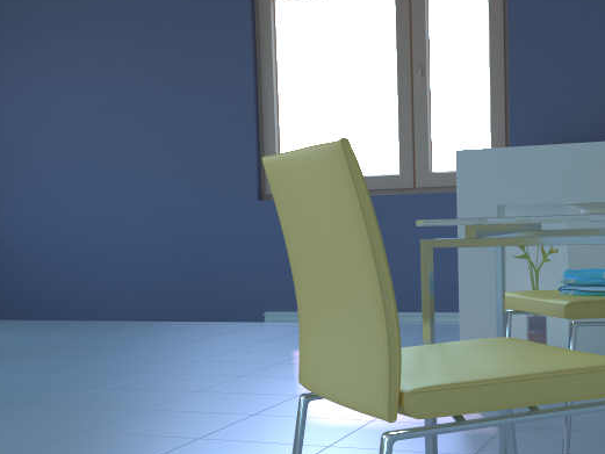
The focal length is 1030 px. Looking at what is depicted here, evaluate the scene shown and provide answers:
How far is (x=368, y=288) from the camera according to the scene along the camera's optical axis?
1351 millimetres

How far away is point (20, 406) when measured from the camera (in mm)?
3428

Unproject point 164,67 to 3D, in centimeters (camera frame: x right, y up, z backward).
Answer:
(-83, 95, -625)

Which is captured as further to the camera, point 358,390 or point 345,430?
point 345,430

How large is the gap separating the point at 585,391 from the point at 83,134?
5.42 m

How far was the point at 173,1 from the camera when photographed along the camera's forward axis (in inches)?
245

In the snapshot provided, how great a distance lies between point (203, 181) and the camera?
616cm

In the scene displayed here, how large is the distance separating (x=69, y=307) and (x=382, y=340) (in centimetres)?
547

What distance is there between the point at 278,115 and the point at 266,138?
0.50 ft

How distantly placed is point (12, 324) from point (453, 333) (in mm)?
2889

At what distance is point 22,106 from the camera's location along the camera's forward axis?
6.66 meters

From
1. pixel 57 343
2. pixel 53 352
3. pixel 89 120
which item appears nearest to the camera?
pixel 53 352

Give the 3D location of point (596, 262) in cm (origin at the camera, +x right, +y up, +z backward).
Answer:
(90, -11, -316)

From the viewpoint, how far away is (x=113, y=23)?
6379 millimetres

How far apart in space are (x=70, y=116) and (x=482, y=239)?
504 centimetres

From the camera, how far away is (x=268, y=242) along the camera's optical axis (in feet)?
19.7

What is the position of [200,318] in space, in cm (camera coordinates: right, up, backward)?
(-62, -55, -619)

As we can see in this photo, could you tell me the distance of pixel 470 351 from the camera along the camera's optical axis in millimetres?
1650

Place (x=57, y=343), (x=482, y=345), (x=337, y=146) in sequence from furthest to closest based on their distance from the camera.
1. (x=57, y=343)
2. (x=482, y=345)
3. (x=337, y=146)

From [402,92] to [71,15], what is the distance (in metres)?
2.20

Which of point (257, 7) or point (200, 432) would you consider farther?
point (257, 7)

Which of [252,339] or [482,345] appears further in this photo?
[252,339]

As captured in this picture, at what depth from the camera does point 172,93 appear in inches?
245
